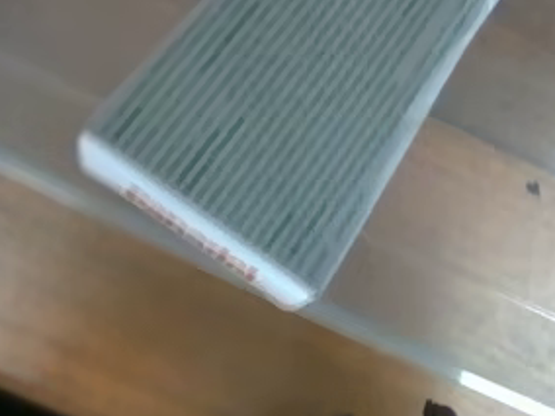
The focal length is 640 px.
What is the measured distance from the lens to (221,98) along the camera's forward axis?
121 mm

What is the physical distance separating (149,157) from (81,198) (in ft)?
0.58

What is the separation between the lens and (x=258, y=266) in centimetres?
11.8

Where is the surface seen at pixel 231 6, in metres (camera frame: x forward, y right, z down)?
(0.124, -0.008, -0.039)

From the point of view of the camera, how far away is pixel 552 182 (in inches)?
8.30

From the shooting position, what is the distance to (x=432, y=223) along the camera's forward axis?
0.23 meters

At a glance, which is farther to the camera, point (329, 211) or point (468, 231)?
point (468, 231)

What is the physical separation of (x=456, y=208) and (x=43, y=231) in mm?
183

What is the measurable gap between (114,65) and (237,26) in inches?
5.06

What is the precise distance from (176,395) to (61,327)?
0.07m

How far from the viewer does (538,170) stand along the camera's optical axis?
210 millimetres

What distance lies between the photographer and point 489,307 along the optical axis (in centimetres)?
24.8

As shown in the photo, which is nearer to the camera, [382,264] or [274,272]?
[274,272]

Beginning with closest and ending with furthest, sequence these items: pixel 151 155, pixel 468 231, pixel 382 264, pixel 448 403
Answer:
1. pixel 151 155
2. pixel 468 231
3. pixel 382 264
4. pixel 448 403

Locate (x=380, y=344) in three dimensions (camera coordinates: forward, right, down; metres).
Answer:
(0.276, 0.046, 0.060)

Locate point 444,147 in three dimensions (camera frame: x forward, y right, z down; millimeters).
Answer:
(217, 59, -21)

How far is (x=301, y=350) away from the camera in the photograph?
29.2 cm

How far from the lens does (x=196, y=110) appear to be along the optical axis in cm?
11.9

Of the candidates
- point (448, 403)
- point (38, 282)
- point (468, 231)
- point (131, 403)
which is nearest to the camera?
point (468, 231)

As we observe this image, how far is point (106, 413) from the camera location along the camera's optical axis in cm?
36.2

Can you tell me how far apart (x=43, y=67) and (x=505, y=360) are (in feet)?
0.71

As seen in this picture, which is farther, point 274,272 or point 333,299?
point 333,299
